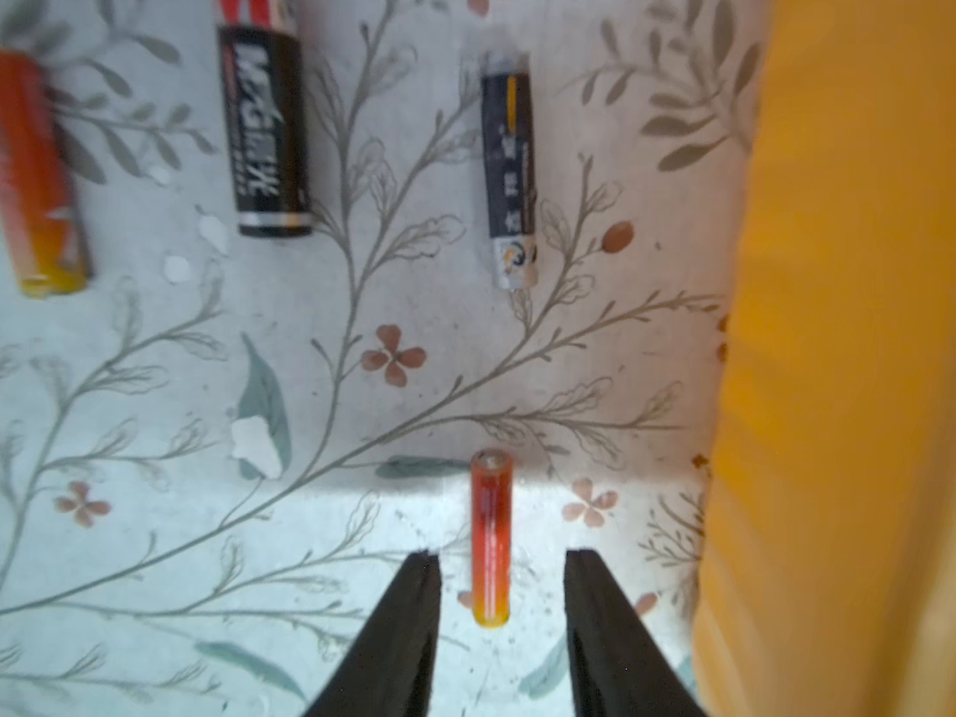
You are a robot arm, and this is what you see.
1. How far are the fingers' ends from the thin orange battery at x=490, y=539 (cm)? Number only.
1.4
